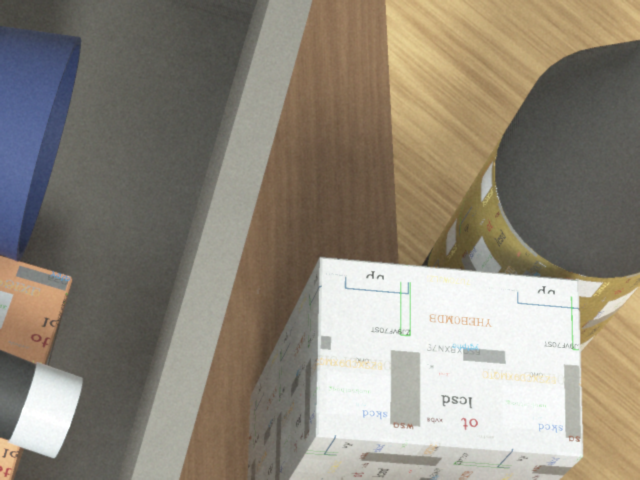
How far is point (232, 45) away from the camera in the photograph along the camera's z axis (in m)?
0.970

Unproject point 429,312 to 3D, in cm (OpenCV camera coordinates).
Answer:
(3.8, 2.5, 76.8)

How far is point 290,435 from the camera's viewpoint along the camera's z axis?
2.621ft

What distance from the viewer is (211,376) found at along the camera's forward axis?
0.914m

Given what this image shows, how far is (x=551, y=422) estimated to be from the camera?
761 millimetres

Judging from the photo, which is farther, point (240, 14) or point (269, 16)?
point (240, 14)

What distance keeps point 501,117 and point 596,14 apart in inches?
2.91

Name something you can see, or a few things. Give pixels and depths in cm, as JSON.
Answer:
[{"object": "box", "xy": [421, 378], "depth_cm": 75.8}]

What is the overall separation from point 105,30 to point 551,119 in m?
0.272

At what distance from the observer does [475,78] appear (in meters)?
0.991

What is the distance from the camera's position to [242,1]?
3.142 ft

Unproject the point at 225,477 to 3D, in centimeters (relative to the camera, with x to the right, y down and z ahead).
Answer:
(-3.9, 9.7, 89.9)

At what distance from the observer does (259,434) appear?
0.877m

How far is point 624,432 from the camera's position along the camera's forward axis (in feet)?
3.081

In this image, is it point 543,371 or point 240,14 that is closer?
point 543,371

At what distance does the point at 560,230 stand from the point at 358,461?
108mm

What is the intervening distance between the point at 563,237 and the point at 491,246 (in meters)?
0.050

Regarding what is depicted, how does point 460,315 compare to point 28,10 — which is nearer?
point 460,315
